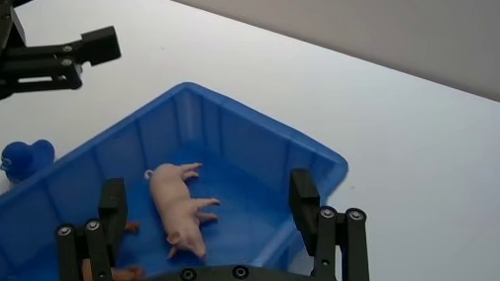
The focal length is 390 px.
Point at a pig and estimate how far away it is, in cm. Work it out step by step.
Location: (179, 211)
Opposite edges: (176, 165), (201, 258)
Span in the image = √((201 − 176)² + (258 − 165)²) = 96 px
Real span ≈ 8.3 cm
Distance = focal length × real span / span in the image = 390 × 8.3 / 96 = 33.7 cm
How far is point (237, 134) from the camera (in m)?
0.36
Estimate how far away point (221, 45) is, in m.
0.58
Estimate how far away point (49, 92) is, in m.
0.51
